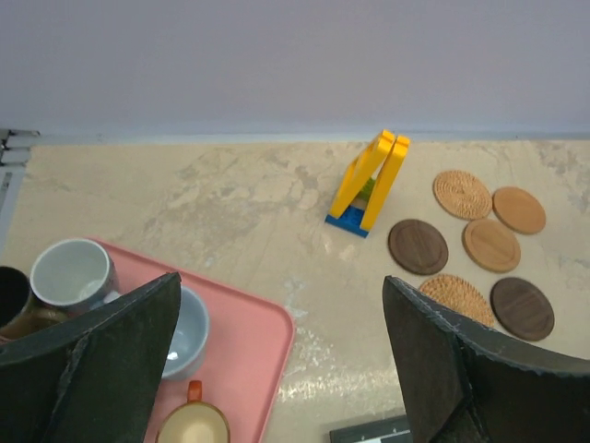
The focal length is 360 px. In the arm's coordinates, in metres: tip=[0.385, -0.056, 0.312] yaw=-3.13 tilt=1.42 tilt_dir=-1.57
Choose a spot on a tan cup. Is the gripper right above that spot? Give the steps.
Tan cup: pixel (195, 422)
Where the gripper would land: (259, 392)
Offset right in the image ≈ -0.057 m
Offset up in the image ≈ -0.033 m
Image right, in the arm's axes = (cos(yaw), sin(yaw)) = (cos(-3.13), sin(-3.13)) = (-1.000, -0.012)
Image up, in the arm's axes = (-sin(yaw), cos(yaw)) = (0.012, -1.000)
Move = offset right × image right + offset up × image up = -0.057 × (-1.000, -0.012) + (-0.033) × (0.012, -1.000) = (0.057, 0.034) m
Goal = tip + move = (0.385, -0.056) + (0.057, 0.034) = (0.442, -0.022) m
Distance to move = √(0.057² + 0.034²) = 0.066 m
Lined up (within 0.02 m)? 0.066 ≥ 0.02, so no
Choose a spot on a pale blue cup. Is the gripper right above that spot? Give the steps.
Pale blue cup: pixel (191, 362)
Where the gripper would land: (259, 392)
Offset right in the image ≈ -0.064 m
Offset up in the image ≈ 0.011 m
Image right, in the arm's axes = (cos(yaw), sin(yaw)) = (cos(-3.13), sin(-3.13)) = (-1.000, -0.012)
Image up, in the arm's axes = (-sin(yaw), cos(yaw)) = (0.012, -1.000)
Move = offset right × image right + offset up × image up = -0.064 × (-1.000, -0.012) + 0.011 × (0.012, -1.000) = (0.064, -0.010) m
Goal = tip + move = (0.385, -0.056) + (0.064, -0.010) = (0.449, -0.066) m
Distance to move = √(0.064² + (-0.010)²) = 0.065 m
Lined up (within 0.02 m)? 0.065 ≥ 0.02, so no
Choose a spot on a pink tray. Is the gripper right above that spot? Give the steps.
Pink tray: pixel (251, 334)
Where the gripper would land: (259, 392)
Offset right in the image ≈ -0.013 m
Offset up in the image ≈ 0.062 m
Image right, in the arm's axes = (cos(yaw), sin(yaw)) = (cos(-3.13), sin(-3.13)) = (-1.000, -0.012)
Image up, in the arm's axes = (-sin(yaw), cos(yaw)) = (0.012, -1.000)
Move = offset right × image right + offset up × image up = -0.013 × (-1.000, -0.012) + 0.062 × (0.012, -1.000) = (0.014, -0.062) m
Goal = tip + move = (0.385, -0.056) + (0.014, -0.062) = (0.399, -0.118) m
Distance to move = √(0.014² + (-0.062)²) = 0.064 m
Lined up (within 0.02 m)? 0.064 ≥ 0.02, so no
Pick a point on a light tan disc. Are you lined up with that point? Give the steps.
Light tan disc: pixel (447, 290)
Where the gripper would land: (259, 392)
Offset right in the image ≈ 0.250 m
Offset up in the image ≈ 0.132 m
Image right, in the arm's axes = (cos(yaw), sin(yaw)) = (cos(-3.13), sin(-3.13)) = (-1.000, -0.012)
Image up, in the arm's axes = (-sin(yaw), cos(yaw)) = (0.012, -1.000)
Move = offset right × image right + offset up × image up = 0.250 × (-1.000, -0.012) + 0.132 × (0.012, -1.000) = (-0.248, -0.135) m
Goal = tip + move = (0.385, -0.056) + (-0.248, -0.135) = (0.137, -0.191) m
Distance to move = √((-0.248)² + (-0.135)²) = 0.282 m
Lined up (within 0.02 m)? 0.282 ≥ 0.02, so no
